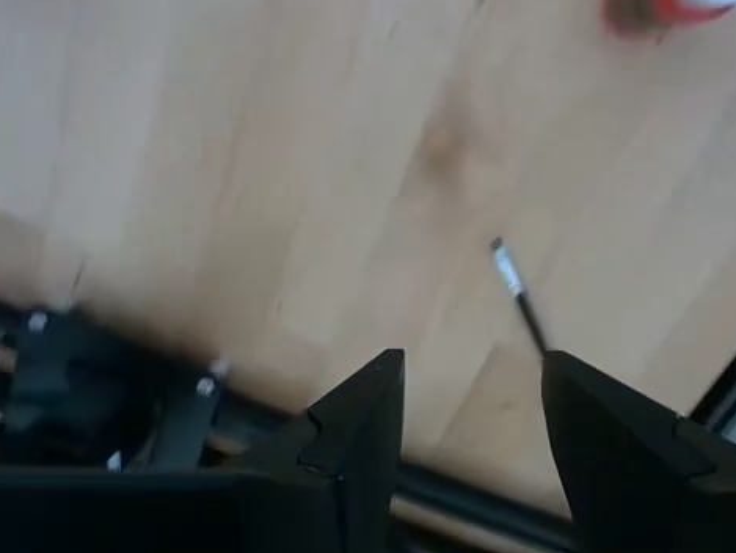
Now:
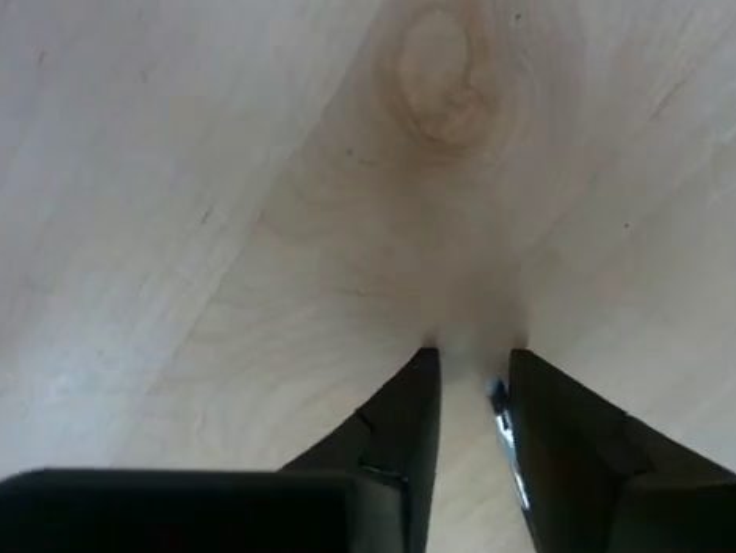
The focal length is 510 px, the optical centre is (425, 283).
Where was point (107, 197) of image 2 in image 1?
[356, 199]
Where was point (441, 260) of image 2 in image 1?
[453, 200]
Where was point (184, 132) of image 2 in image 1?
[377, 177]
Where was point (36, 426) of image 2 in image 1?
[330, 288]
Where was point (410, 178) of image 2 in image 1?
[439, 177]
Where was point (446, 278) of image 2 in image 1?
[456, 205]
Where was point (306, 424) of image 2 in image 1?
[420, 269]
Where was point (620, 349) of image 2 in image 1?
[517, 219]
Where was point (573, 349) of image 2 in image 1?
[502, 222]
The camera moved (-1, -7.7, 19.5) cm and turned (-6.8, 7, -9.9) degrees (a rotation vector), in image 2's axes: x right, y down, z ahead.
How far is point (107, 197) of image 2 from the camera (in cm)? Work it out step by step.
In image 1: (356, 199)
Lens distortion: small
Corrected for the turn = (356, 199) rotated by (6.8, -7, 9.9) degrees = (310, 116)
Shift in x = 310 - 107 = 203 px
Pixels from centre = 310 - 425 = -115 px
Depth = (focal length * move right - pixels from centre * move ahead) / shift = (510 * (-1) - (-115) * 19.5) / 203 = (-510 - (-2242.5)) / 203 = 1732.5 / 203 = 8.5 cm
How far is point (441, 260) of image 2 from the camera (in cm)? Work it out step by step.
In image 1: (453, 200)
Lens distortion: small
Corrected for the turn = (453, 200) rotated by (6.8, -7, 9.9) degrees = (410, 138)
Shift in y = 138 - 260 = -122 px
Pixels from centre = 138 - 283 = -145 px
Depth = (focal length * move down - pixels from centre * move ahead) / shift = (510 * (-7.7) - (-145) * 19.5) / (-122) = (-3927 - (-2827.5)) / (-122) = -1099.5 / (-122) = 9.0 cm
